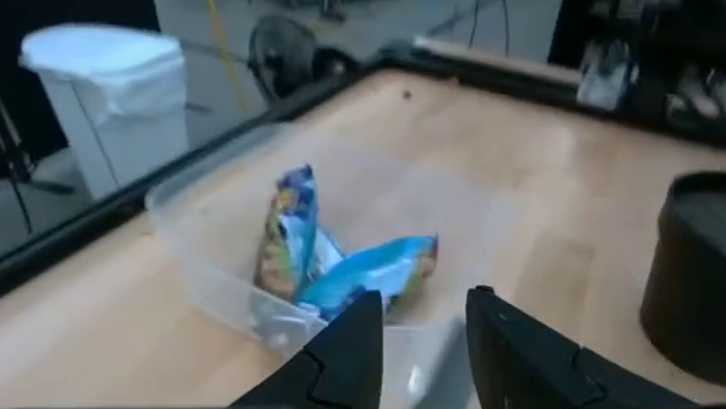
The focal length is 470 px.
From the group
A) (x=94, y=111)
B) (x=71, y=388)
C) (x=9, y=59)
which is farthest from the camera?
(x=9, y=59)

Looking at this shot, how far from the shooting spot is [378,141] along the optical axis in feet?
1.739

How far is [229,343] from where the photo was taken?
0.949 feet

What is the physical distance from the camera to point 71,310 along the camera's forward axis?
0.301 m

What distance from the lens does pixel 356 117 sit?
1.910 ft

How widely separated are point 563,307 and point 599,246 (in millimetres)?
94

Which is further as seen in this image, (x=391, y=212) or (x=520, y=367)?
(x=391, y=212)

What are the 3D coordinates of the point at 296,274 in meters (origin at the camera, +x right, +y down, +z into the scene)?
(-0.043, 0.045, 0.303)

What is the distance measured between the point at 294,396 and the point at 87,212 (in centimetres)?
38.1

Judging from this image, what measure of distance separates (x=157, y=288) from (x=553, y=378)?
310 millimetres

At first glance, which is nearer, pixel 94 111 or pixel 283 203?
pixel 283 203

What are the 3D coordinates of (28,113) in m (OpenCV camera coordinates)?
(-1.392, -0.380, 1.986)

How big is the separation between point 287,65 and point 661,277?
1986mm

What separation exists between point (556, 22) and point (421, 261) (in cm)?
86.9

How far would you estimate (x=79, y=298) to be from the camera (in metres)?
0.310

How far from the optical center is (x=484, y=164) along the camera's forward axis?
1.661ft

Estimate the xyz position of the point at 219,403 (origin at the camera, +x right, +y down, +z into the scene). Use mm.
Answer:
(-79, 111, 256)

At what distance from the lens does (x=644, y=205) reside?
461mm

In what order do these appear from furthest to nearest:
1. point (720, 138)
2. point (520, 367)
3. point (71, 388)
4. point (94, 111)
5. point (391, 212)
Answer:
point (94, 111), point (720, 138), point (391, 212), point (71, 388), point (520, 367)

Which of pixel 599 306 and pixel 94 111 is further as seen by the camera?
pixel 94 111

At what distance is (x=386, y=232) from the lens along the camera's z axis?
392 mm

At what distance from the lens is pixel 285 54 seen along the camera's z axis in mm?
2093

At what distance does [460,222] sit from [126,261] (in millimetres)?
270
